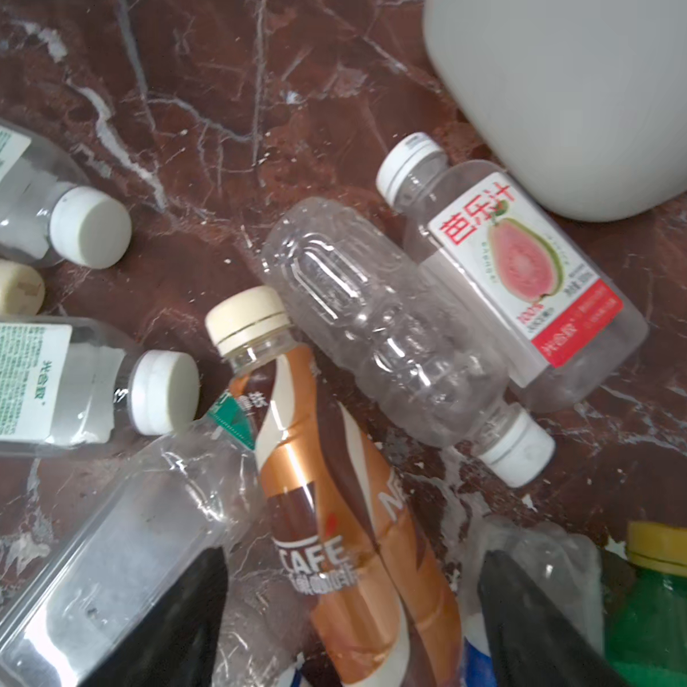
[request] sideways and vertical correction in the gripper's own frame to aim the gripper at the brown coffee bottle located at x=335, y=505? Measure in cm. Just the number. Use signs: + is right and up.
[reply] (-0.3, -2.5)
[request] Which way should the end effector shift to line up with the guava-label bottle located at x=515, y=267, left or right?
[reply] right
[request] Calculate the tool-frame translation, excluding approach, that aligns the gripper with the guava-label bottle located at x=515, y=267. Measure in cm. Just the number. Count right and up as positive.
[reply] (8.5, 3.4)
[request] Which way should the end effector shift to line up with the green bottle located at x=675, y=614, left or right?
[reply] right
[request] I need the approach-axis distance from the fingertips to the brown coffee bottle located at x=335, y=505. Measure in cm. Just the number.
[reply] 4.1
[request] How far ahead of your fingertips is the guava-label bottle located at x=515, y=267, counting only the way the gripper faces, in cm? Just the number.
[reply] 12.5
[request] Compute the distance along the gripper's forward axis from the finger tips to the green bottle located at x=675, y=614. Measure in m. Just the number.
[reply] 0.035
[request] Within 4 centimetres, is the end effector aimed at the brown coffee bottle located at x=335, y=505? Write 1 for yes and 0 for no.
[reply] 1
